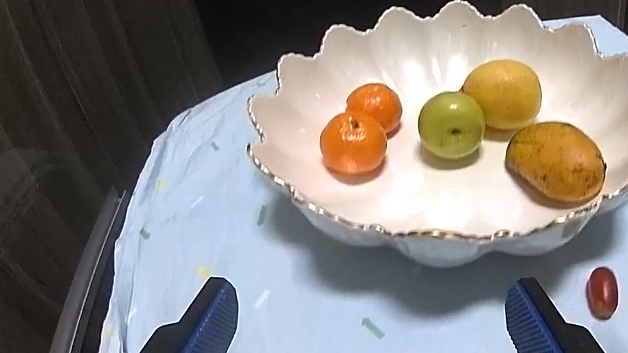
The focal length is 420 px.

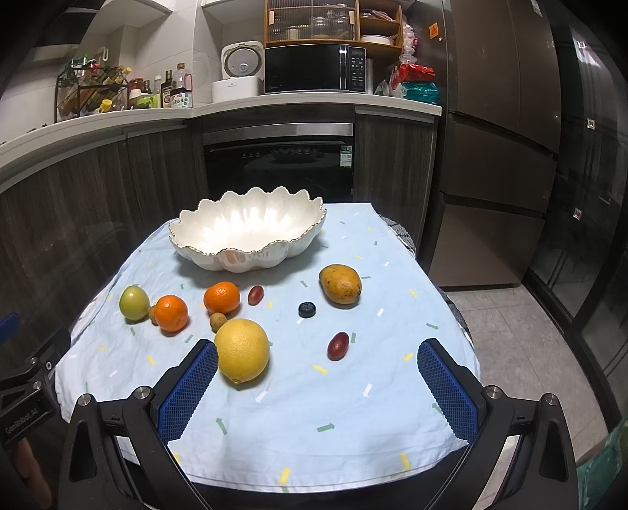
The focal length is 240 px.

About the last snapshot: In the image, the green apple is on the left.
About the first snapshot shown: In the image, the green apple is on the right.
